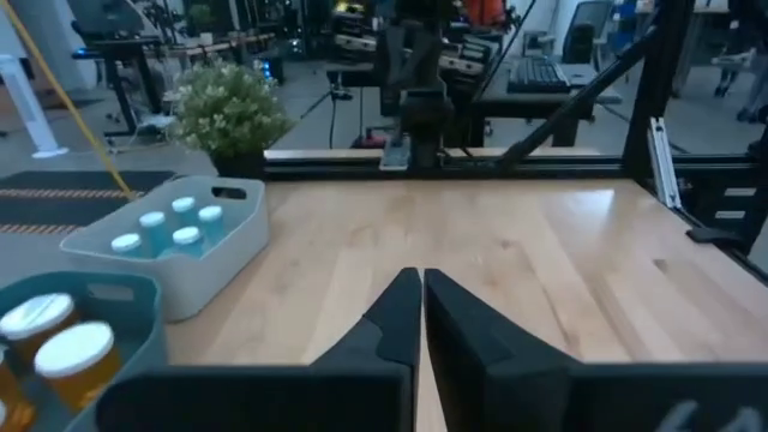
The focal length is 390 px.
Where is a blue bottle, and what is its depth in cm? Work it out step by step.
Pixel: (153, 222)
Opposite edges: (149, 212), (162, 249)
Span in pixels = √((162 - 149)² + (249 - 212)²) = 39 px
Physical span ≈ 4.9 cm
Distance = focal length × physical span / span in pixels = 390 × 4.9 / 39 = 49.0 cm
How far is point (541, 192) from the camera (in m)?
0.632
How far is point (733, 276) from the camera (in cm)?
42.1
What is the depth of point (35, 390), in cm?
32.1
